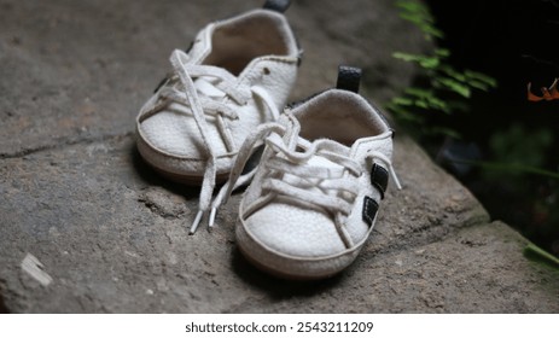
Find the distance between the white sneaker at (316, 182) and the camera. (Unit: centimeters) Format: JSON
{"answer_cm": 41}
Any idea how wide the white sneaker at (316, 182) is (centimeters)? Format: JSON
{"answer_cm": 6}
